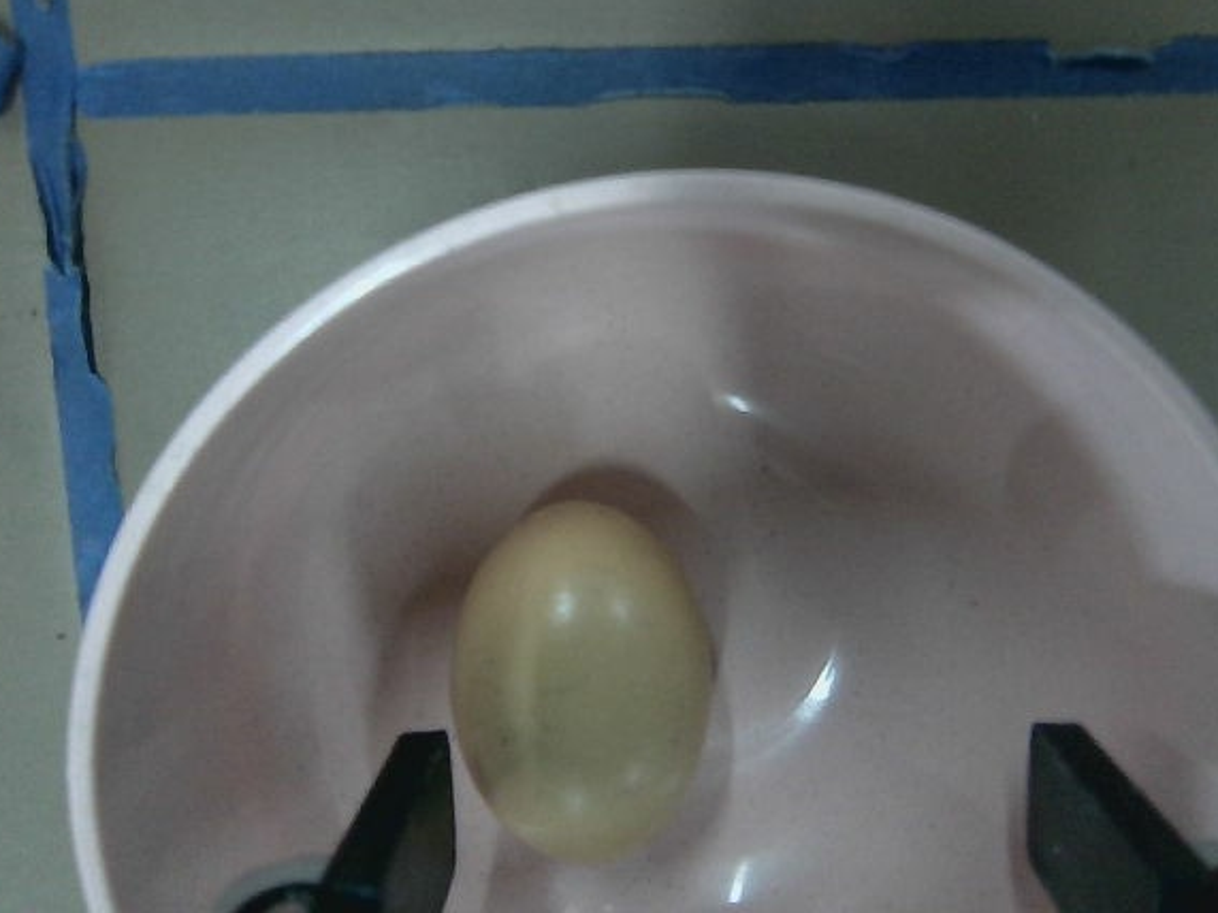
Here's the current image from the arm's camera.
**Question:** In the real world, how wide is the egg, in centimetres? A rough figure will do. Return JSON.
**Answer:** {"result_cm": 4}

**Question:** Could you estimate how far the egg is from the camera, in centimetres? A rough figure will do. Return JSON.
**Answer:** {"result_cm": 15}

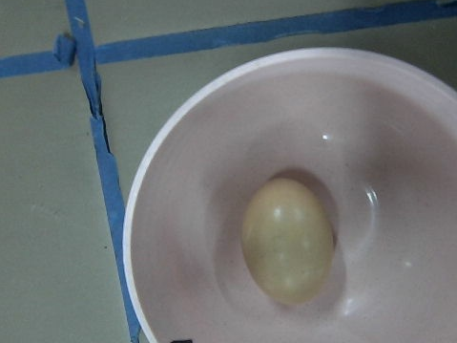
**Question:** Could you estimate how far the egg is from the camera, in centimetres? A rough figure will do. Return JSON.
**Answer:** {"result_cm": 19}

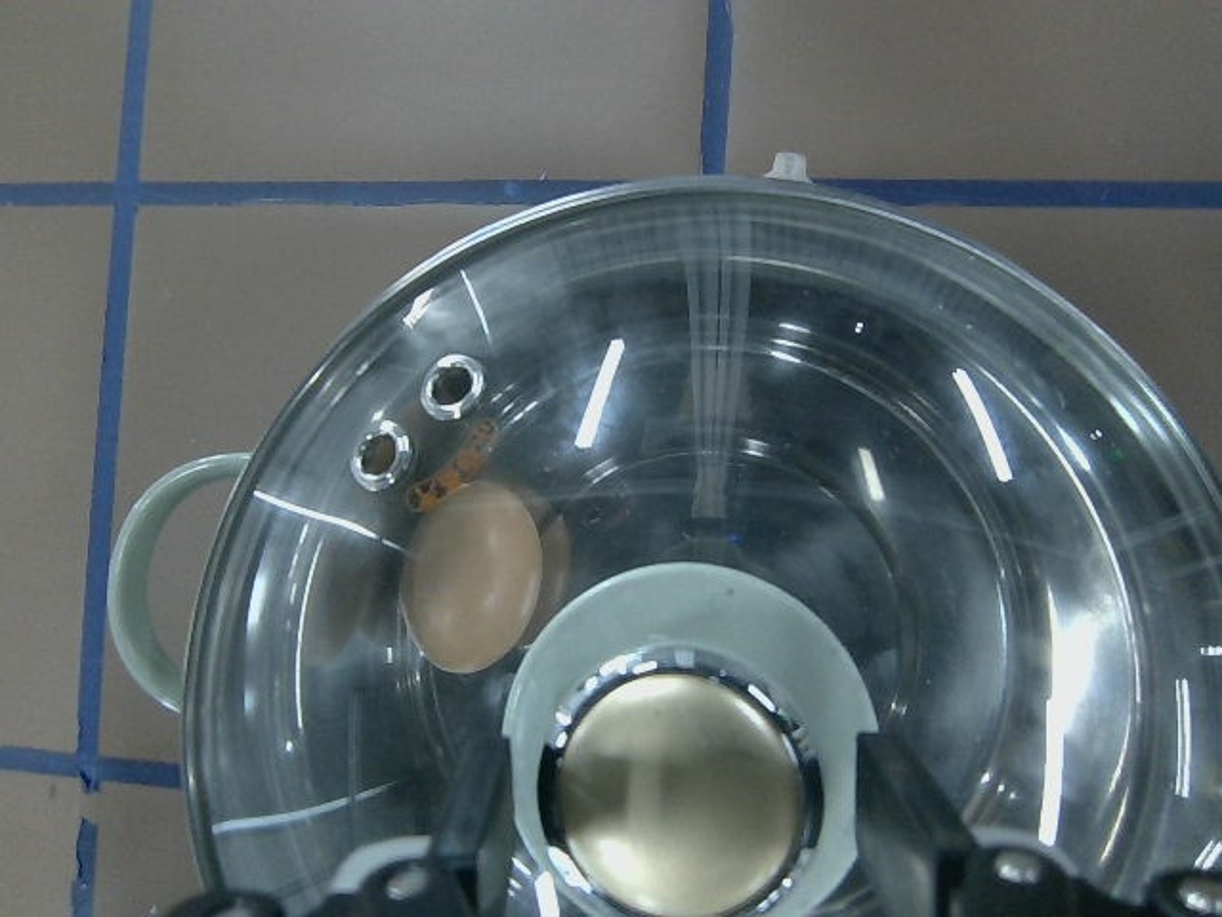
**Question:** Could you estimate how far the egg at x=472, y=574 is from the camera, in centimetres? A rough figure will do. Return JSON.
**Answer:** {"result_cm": 27}

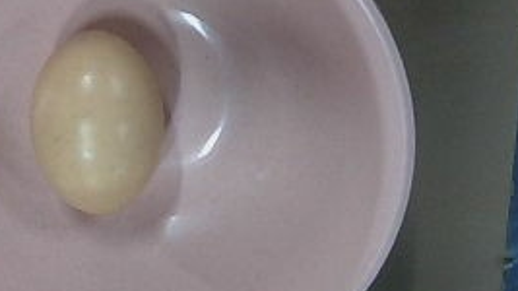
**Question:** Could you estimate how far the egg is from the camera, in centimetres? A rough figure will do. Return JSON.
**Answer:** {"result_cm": 27}

